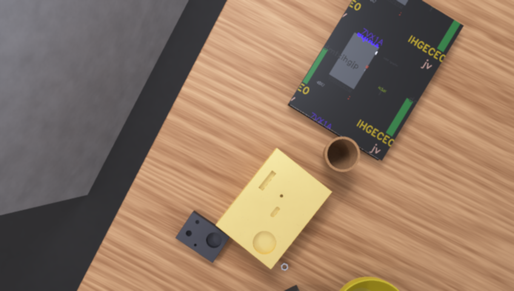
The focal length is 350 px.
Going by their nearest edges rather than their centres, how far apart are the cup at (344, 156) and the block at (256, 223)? 25 mm
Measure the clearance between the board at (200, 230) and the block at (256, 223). 6 mm
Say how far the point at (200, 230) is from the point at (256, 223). 85 mm
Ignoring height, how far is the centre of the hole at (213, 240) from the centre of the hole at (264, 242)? 72 mm
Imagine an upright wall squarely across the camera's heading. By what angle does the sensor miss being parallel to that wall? 88 deg
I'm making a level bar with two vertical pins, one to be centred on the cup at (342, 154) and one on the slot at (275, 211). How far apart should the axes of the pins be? 117 mm
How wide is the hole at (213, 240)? 22 mm
